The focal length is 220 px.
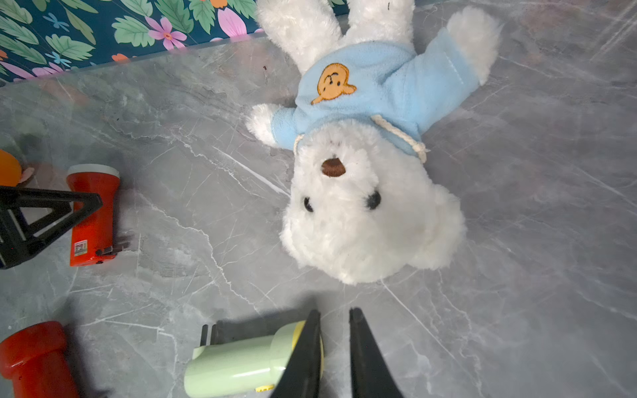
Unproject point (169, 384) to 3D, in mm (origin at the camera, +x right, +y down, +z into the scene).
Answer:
(-164, 183, 229)

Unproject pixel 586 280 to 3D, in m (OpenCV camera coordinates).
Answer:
(0.213, 0.067, 0.184)

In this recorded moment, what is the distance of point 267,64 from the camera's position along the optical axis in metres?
0.332

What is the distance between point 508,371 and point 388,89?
0.743 feet

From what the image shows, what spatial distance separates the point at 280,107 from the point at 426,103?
0.149 m

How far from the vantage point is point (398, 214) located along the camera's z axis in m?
0.150

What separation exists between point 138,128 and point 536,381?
542 mm

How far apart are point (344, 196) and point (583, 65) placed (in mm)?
305

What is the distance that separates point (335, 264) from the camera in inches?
6.12

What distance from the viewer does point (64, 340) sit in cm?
26.5

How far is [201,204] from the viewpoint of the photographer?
28.4 centimetres

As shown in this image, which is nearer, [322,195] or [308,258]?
[322,195]

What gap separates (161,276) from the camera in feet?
0.873

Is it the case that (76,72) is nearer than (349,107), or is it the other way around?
(349,107)

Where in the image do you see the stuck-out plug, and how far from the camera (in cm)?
[117, 247], 29.1 cm

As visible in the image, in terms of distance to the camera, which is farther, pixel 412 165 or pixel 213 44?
pixel 213 44

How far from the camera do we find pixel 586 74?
23.2cm

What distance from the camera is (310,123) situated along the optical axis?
19.2 centimetres
